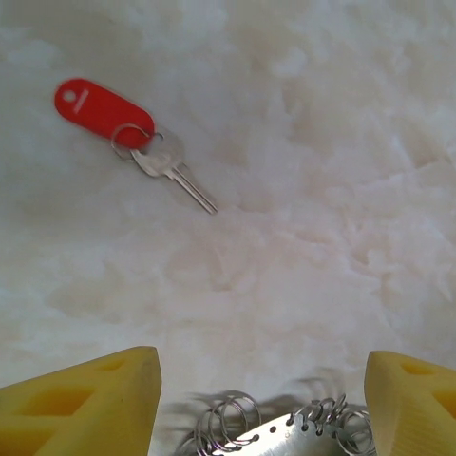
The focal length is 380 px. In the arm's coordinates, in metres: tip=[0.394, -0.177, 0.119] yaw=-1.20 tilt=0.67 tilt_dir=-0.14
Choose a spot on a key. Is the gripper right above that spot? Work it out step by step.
Key: at (162, 159)
Where the gripper would land: (188, 320)
Offset right in the image ≈ -0.016 m
Offset up in the image ≈ 0.082 m
Image right, in the arm's axes = (cos(yaw), sin(yaw)) = (cos(-1.20), sin(-1.20)) = (0.362, -0.932)
Image up, in the arm's axes = (-sin(yaw), cos(yaw)) = (0.932, 0.362)
Move = offset right × image right + offset up × image up = -0.016 × (0.362, -0.932) + 0.082 × (0.932, 0.362) = (0.071, 0.045) m
Target = tip + move = (0.394, -0.177) + (0.071, 0.045) = (0.465, -0.132) m
Length of the move = √(0.071² + 0.045²) = 0.084 m
Lined up (within 0.02 m)? 0.084 ≥ 0.02, so no
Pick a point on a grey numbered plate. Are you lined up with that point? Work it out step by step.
Grey numbered plate: at (280, 439)
Where the gripper would land: (188, 320)
Offset right in the image ≈ 0.048 m
Offset up in the image ≈ -0.062 m
Image right, in the arm's axes = (cos(yaw), sin(yaw)) = (cos(-1.20), sin(-1.20)) = (0.362, -0.932)
Image up, in the arm's axes = (-sin(yaw), cos(yaw)) = (0.932, 0.362)
Move = offset right × image right + offset up × image up = 0.048 × (0.362, -0.932) + (-0.062) × (0.932, 0.362) = (-0.040, -0.067) m
Target = tip + move = (0.394, -0.177) + (-0.040, -0.067) = (0.354, -0.244) m
Length of the move = √((-0.040)² + (-0.067)²) = 0.078 m
Lined up (within 0.02 m)? 0.078 ≥ 0.02, so no
